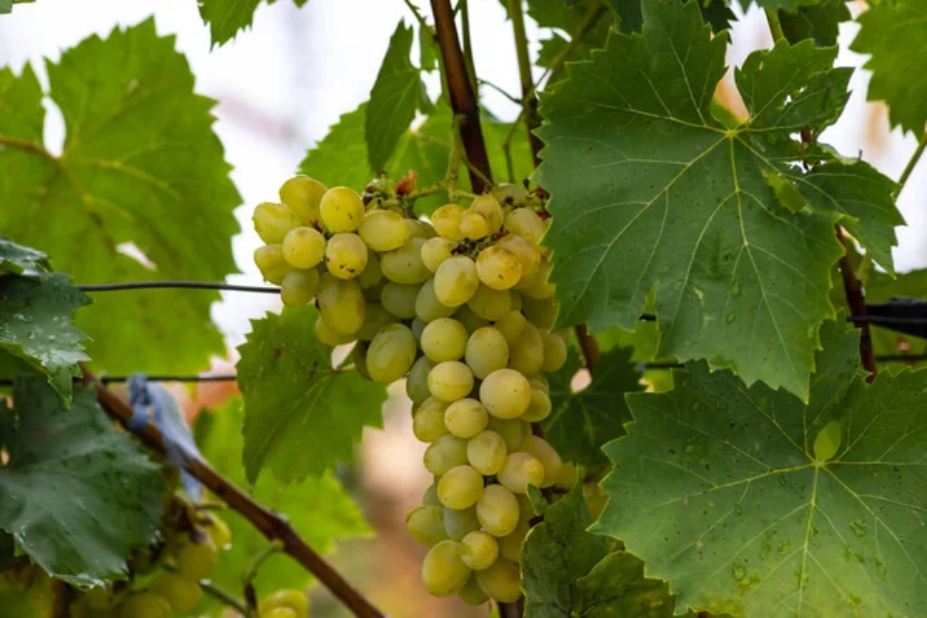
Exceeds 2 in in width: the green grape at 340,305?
No.
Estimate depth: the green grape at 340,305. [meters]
0.564 m.
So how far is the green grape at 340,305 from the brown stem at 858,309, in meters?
0.213 m.
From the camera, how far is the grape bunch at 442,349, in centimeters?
55.5 cm.
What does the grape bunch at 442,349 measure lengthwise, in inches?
6.1 in.
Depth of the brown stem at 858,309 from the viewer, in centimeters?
62.8 cm.
